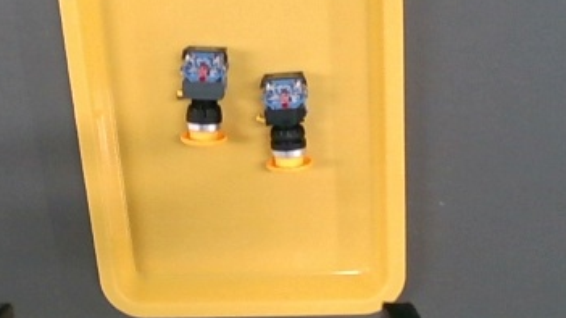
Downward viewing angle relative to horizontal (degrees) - 71°
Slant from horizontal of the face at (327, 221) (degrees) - 0°
